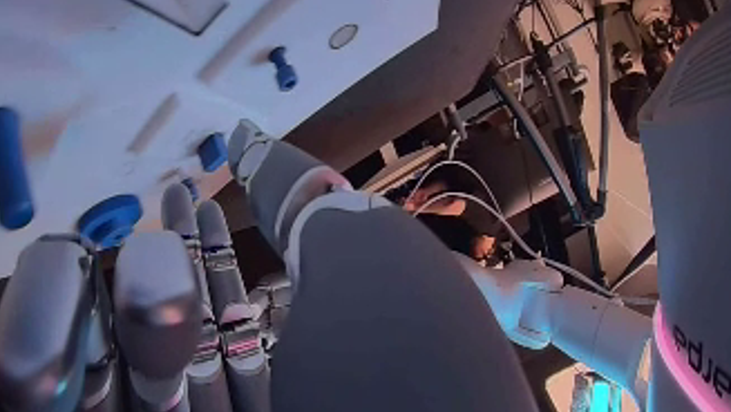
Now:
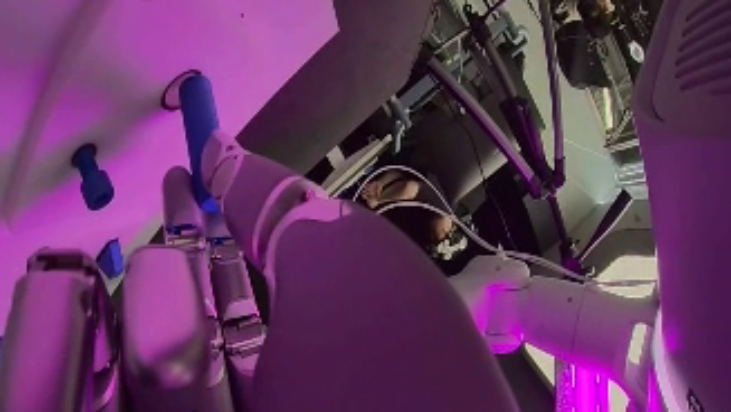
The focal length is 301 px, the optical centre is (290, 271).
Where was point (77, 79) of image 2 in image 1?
[300, 4]
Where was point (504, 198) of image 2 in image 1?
[546, 233]
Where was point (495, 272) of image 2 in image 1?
[532, 272]
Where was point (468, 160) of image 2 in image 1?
[518, 183]
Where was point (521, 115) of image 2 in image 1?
[571, 143]
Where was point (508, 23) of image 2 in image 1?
[571, 59]
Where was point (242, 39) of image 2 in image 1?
[381, 19]
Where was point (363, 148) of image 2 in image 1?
[415, 152]
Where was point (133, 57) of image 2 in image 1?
[330, 5]
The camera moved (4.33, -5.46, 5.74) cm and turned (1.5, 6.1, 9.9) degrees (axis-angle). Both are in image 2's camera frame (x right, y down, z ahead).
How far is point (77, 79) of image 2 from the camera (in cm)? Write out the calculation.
Same point in image 1: (300, 4)
Lens distortion: too large to triangulate
Estimated depth ≈ 7.7 cm
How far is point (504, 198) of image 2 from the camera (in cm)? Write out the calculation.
Same point in image 1: (546, 233)
Lens distortion: too large to triangulate
Estimated depth ≈ 249.8 cm
